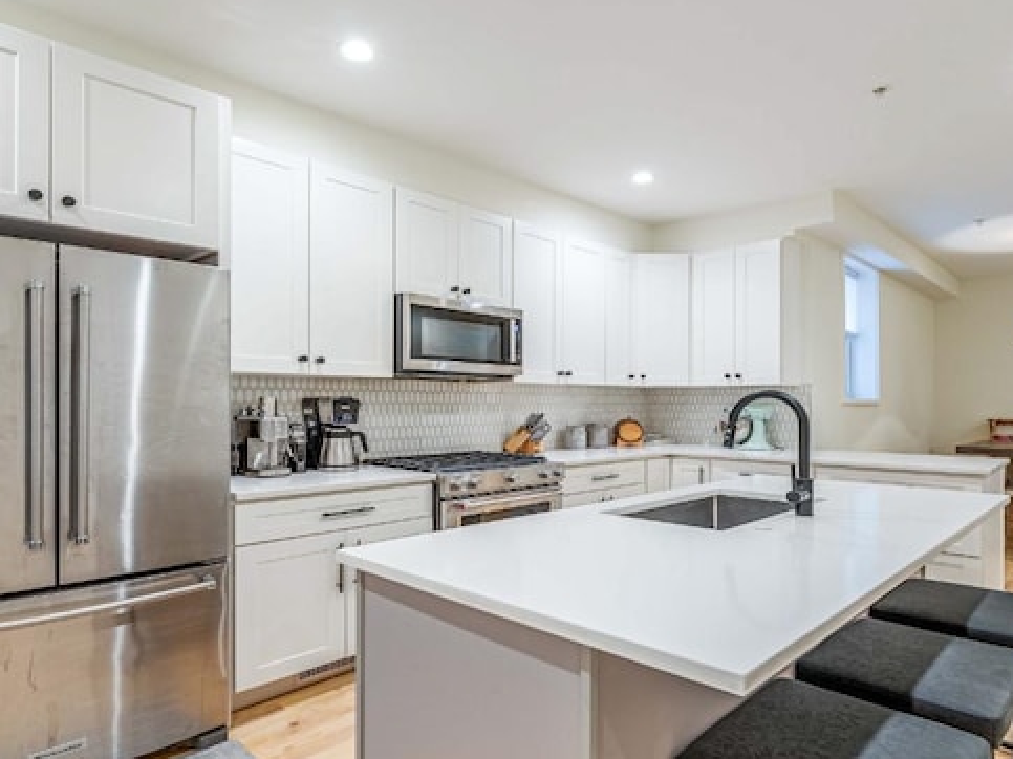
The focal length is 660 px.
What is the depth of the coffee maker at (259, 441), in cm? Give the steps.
Opposite edges: (262, 396), (262, 476)
Real size: about 35.3 cm
Size in pixels = 476 - 396 = 80 px
Depth = focal length * real size / size in pixels = 660 * 35.3 / 80 = 291.2 cm
